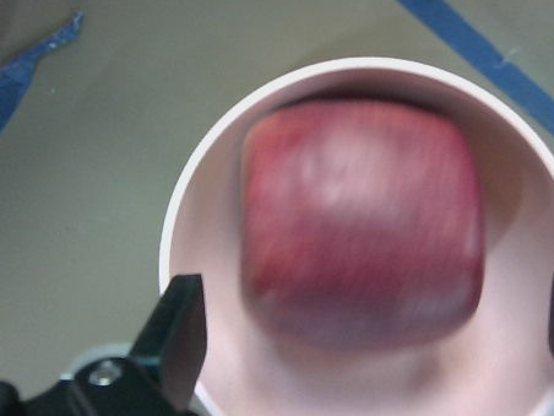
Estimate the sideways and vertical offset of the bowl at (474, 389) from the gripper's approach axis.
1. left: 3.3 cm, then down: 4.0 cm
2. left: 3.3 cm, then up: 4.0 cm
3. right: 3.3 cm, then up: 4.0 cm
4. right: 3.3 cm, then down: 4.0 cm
4
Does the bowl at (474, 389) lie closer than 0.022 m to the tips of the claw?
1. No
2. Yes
1
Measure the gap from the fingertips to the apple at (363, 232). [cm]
2.1 cm
